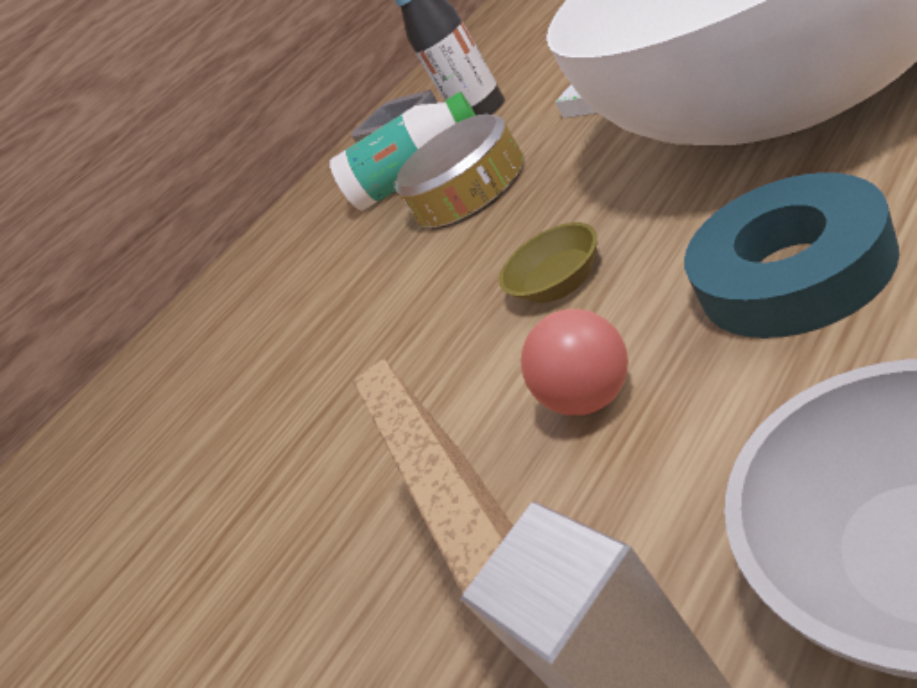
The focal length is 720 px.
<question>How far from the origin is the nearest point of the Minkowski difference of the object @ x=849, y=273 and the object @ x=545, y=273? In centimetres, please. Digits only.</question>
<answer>5.3</answer>
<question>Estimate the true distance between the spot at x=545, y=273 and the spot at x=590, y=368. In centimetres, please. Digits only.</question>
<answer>11.8</answer>
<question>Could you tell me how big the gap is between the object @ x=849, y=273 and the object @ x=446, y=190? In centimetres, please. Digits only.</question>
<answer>18.6</answer>
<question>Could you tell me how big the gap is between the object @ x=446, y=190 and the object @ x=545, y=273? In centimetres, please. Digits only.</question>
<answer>9.3</answer>
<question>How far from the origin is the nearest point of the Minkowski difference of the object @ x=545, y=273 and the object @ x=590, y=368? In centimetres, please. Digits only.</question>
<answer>4.6</answer>
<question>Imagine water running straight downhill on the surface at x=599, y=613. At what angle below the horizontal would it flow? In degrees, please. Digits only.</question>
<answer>89</answer>
